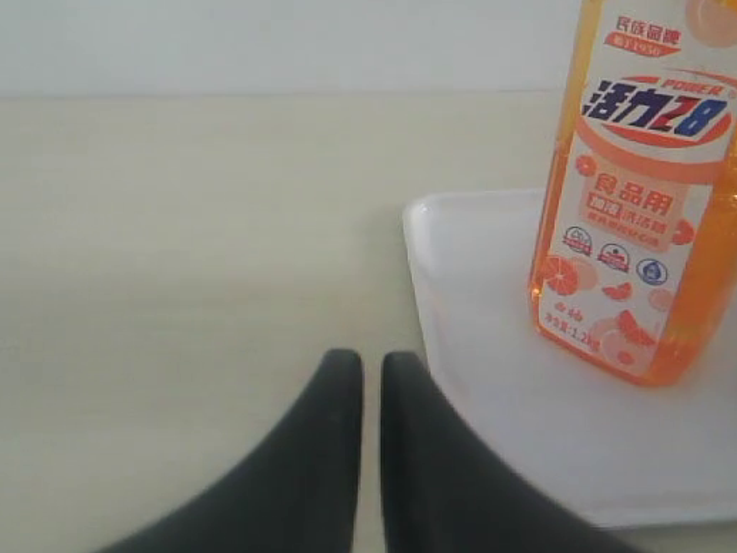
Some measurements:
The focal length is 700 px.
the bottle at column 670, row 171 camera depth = 26.7 cm
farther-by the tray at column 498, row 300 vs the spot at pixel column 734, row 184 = 14.0 cm
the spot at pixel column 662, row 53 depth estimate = 24.7 cm
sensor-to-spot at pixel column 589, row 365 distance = 35.9 cm
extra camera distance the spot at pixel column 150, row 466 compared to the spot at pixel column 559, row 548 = 24.9 cm
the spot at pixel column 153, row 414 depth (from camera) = 34.2 cm
